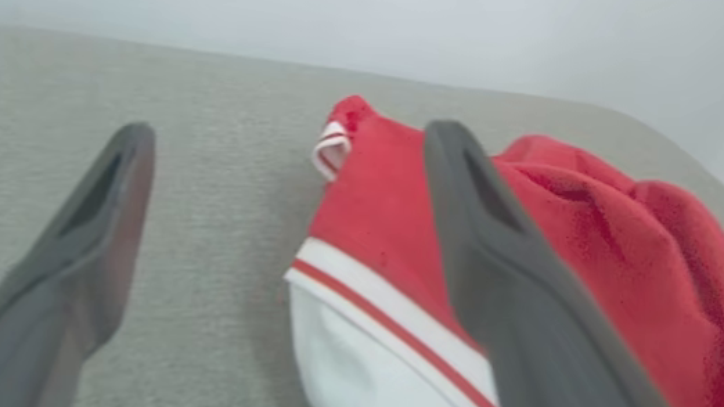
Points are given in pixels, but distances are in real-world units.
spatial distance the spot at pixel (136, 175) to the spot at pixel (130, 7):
49.2 cm
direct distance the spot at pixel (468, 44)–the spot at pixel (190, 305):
51.0 cm
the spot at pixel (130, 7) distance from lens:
52.8 cm
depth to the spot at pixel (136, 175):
9.2 cm
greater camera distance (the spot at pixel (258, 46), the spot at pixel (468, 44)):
The spot at pixel (468, 44)
